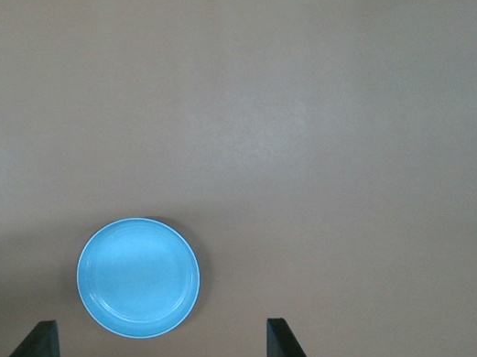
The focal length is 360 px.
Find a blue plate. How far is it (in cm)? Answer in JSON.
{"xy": [136, 269], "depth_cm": 58.4}
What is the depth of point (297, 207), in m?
0.570
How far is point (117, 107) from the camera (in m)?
0.574
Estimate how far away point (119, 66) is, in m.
0.569
